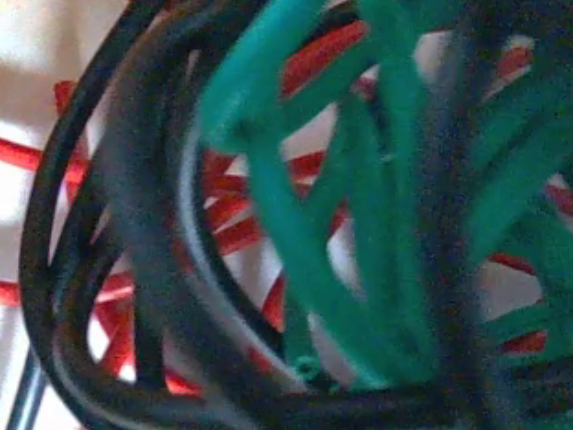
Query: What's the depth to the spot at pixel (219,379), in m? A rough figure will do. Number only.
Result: 0.05
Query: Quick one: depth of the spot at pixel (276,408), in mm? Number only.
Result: 53
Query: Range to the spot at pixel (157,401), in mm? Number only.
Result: 59
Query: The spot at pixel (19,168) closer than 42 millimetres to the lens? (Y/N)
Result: N.
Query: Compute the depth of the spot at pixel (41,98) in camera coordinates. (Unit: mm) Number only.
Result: 104
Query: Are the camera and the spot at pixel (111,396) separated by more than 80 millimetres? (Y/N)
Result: N.
